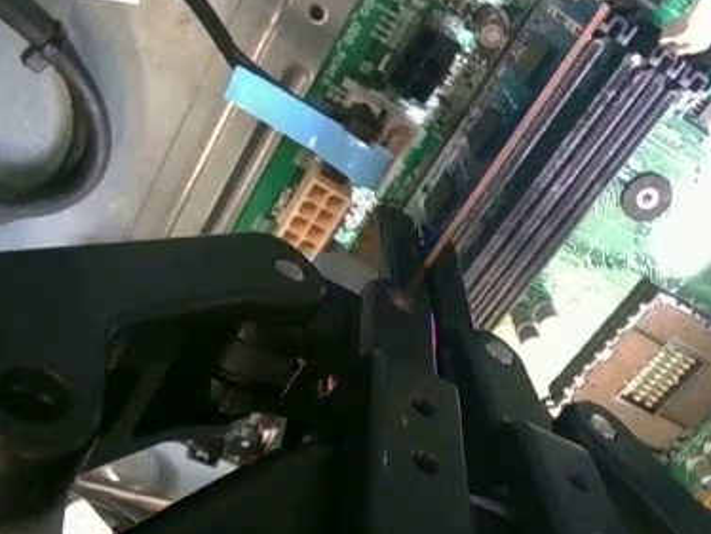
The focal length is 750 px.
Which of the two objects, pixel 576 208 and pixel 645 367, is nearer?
pixel 576 208

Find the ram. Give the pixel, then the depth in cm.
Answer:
[531,114], 15.6 cm

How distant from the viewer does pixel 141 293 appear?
9.1cm

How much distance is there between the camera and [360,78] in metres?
0.16

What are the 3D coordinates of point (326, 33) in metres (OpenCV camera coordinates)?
(-0.006, -0.051, 0.165)

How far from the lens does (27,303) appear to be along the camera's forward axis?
0.264ft

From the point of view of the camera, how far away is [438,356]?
0.12m

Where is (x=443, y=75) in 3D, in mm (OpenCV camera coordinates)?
(18, -39, 152)

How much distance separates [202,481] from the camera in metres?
0.23

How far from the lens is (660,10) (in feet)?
0.48

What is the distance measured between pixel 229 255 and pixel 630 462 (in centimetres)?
6.6

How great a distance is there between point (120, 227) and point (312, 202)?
0.06 metres

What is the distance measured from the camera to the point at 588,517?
0.273 ft

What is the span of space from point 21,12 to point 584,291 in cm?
14.2

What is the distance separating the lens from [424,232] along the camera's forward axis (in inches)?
6.47

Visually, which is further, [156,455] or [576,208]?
[156,455]

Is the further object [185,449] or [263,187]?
[185,449]

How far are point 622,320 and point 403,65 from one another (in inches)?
3.48
